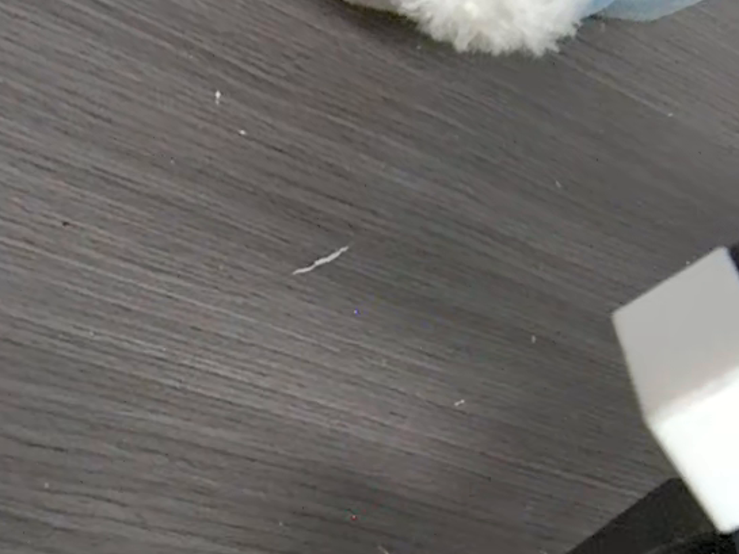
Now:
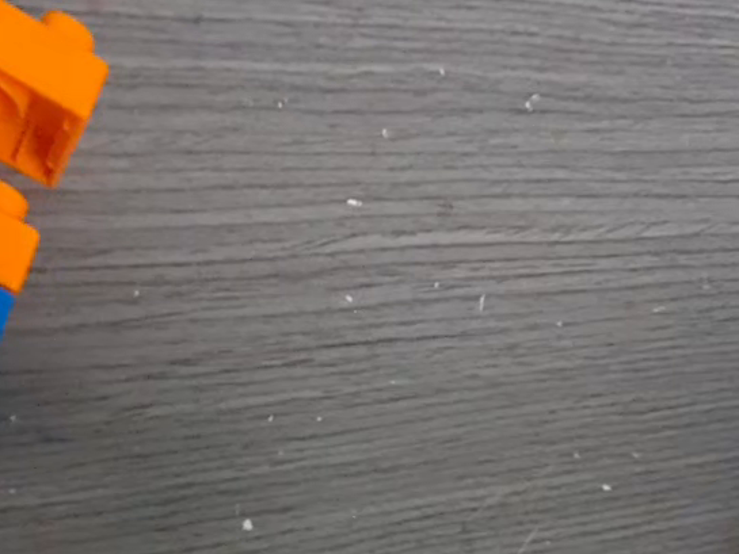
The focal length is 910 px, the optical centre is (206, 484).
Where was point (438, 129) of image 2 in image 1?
out of view
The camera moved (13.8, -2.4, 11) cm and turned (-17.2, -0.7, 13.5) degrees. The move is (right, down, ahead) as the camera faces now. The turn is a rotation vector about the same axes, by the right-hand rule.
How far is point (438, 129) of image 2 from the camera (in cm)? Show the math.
In image 1: out of view, so can't triangulate
Estimated depth ≈ 20.3 cm
